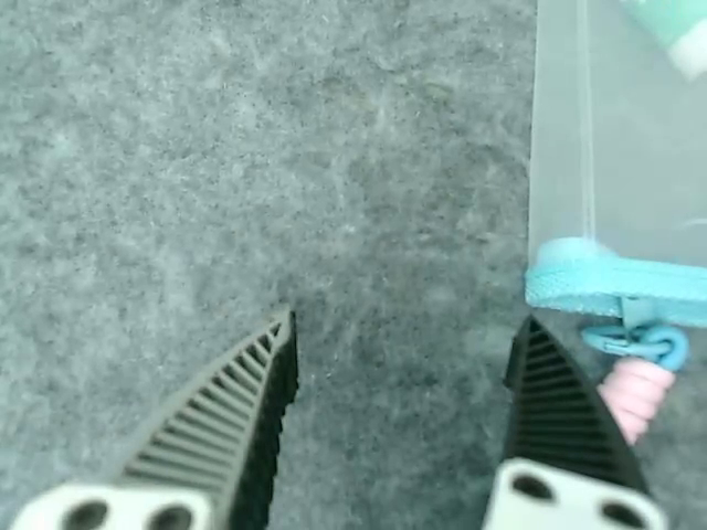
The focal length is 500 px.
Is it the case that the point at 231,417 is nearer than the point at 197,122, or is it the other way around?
the point at 231,417

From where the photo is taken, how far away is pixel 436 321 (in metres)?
0.16

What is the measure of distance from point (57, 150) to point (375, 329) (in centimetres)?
12.5

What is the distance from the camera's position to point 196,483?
0.08 metres

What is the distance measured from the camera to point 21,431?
0.490ft

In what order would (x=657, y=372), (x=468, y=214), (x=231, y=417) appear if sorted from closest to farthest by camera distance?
(x=231, y=417), (x=657, y=372), (x=468, y=214)

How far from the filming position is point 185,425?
9.3 cm

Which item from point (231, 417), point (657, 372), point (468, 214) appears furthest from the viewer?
point (468, 214)

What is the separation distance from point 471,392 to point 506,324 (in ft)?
0.08

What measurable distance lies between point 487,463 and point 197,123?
14.8 centimetres

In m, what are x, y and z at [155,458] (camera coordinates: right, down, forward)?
(-0.034, 0.033, 0.086)

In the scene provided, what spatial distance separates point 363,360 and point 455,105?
0.10 meters

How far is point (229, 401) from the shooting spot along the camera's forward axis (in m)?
0.10

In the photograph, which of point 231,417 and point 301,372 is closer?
point 231,417

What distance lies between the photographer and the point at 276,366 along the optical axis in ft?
0.37

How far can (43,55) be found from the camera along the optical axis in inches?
7.29

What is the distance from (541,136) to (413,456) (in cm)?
11.5

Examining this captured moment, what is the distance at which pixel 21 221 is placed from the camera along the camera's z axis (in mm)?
165

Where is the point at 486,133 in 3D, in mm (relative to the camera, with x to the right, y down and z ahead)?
(47, -47, 175)

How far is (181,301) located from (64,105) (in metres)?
0.09

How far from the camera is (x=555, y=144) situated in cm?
17.1

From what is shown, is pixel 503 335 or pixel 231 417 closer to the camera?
pixel 231 417

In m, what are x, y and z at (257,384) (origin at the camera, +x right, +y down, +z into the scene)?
(-0.020, 0.025, 0.105)
